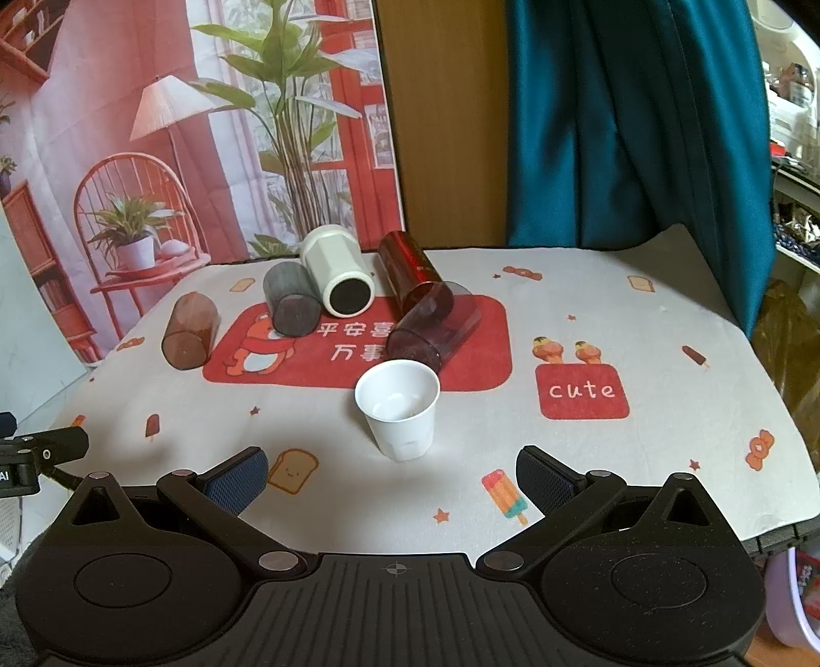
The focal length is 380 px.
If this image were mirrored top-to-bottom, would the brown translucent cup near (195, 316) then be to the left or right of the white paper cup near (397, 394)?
left

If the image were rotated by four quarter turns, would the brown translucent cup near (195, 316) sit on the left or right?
left

